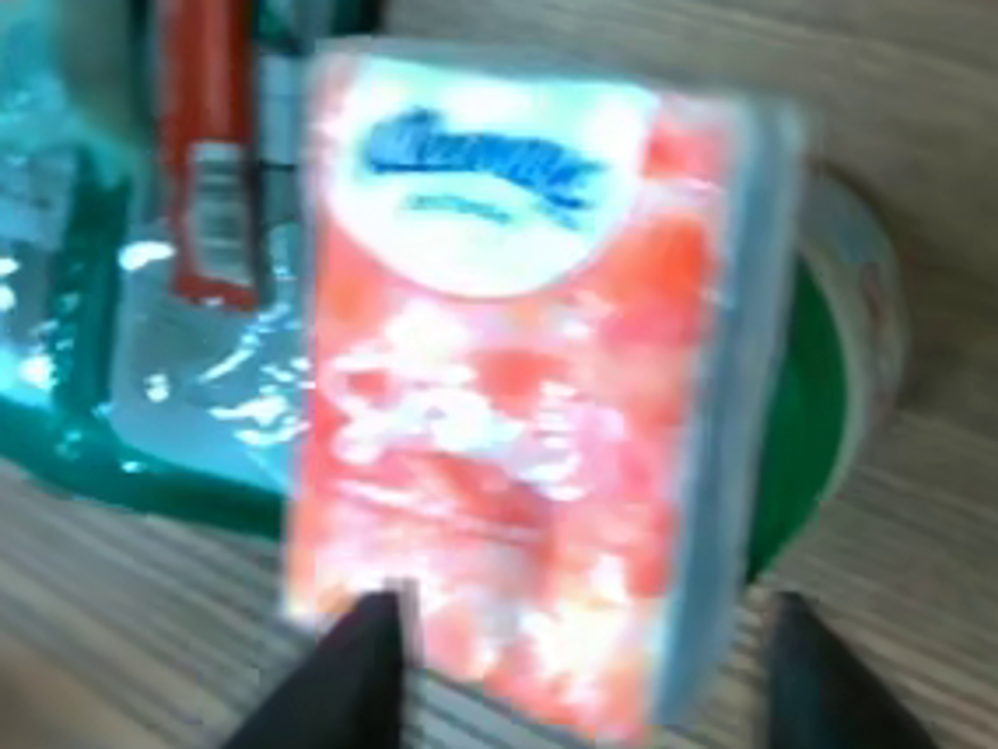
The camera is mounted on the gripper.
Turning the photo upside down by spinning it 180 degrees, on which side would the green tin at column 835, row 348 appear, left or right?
left
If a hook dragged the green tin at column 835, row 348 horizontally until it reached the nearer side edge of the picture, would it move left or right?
right
